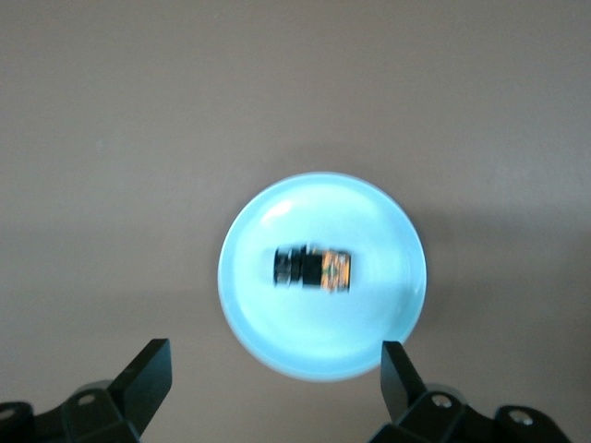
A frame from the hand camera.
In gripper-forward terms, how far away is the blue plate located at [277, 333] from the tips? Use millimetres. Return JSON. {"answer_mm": 170}
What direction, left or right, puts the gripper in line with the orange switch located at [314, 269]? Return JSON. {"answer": "right"}
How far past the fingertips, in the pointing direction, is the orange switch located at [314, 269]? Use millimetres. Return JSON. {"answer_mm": 149}
